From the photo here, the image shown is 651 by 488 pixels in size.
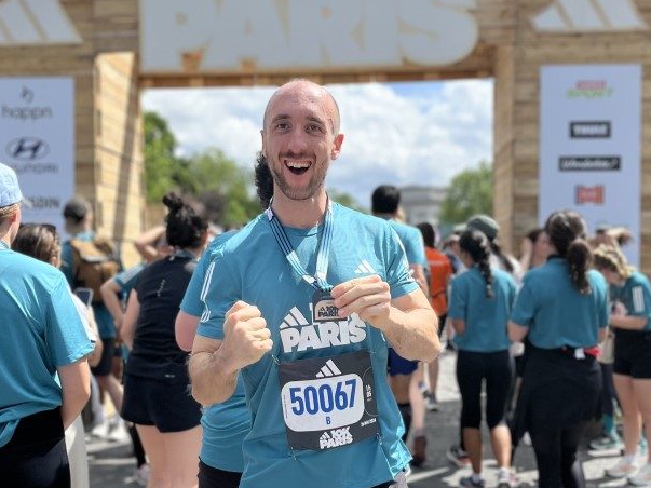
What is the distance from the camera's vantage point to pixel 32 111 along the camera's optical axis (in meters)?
8.55

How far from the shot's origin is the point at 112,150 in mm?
9015

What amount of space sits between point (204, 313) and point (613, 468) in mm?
5139

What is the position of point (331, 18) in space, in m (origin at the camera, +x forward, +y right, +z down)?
(8.36, 0.07, -2.57)

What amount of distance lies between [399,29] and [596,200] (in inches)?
115

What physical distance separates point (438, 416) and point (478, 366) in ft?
9.50

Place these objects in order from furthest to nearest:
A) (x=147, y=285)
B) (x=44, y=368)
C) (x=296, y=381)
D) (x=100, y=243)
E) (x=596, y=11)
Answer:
(x=596, y=11) > (x=100, y=243) > (x=147, y=285) > (x=44, y=368) > (x=296, y=381)

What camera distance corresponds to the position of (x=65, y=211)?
690 cm

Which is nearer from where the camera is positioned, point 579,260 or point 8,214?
point 8,214

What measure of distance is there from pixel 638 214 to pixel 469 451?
3.97m

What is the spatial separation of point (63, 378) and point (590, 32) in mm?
7369

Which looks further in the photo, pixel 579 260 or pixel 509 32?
pixel 509 32

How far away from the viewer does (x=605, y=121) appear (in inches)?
321

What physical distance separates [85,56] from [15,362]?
22.2 ft

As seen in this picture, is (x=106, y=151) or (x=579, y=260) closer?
(x=579, y=260)

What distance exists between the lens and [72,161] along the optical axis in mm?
8557

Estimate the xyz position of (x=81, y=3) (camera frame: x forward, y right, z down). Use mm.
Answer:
(8541, -2854, -2809)

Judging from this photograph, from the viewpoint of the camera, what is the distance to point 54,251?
3.65m

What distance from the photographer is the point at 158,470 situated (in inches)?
153

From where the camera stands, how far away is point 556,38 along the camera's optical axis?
8.27m

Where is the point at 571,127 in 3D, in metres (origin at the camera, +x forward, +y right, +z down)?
(8.23, 2.77, -1.31)

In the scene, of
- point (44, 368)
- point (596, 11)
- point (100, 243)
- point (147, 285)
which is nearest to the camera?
point (44, 368)

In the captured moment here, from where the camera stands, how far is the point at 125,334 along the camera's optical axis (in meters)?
4.14
